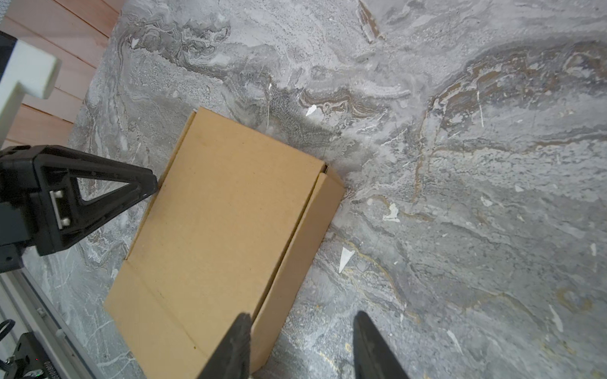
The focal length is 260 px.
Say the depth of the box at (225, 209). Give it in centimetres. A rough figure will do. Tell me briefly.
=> It's 20 cm away.
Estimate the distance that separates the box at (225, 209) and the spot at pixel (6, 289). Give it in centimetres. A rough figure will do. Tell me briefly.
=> It comes to 54 cm.
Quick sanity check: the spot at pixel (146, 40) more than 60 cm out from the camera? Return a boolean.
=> False
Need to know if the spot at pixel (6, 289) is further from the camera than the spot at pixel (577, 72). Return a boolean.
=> True
